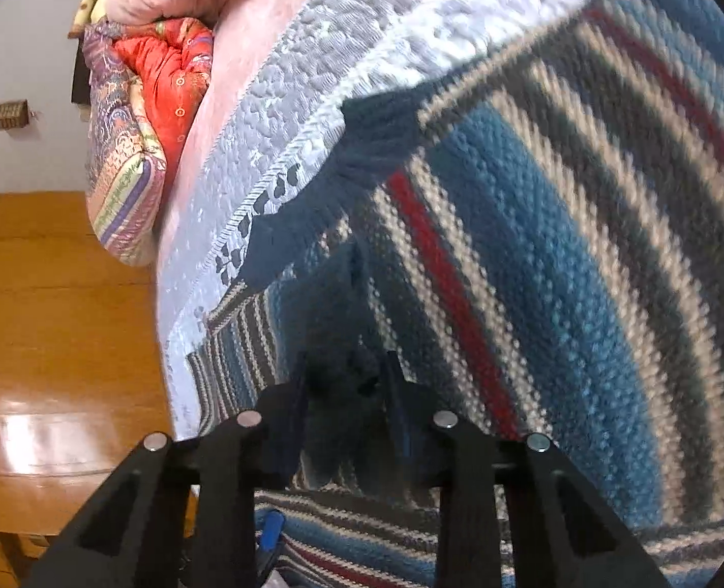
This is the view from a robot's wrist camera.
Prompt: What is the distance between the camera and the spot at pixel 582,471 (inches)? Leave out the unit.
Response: 2.7

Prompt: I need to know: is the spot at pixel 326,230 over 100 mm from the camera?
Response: yes

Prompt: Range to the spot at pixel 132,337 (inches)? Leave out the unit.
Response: 61.2

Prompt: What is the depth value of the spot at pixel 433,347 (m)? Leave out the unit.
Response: 0.115

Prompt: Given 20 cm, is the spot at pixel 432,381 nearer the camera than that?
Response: yes

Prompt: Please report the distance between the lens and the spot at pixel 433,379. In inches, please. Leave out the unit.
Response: 4.6

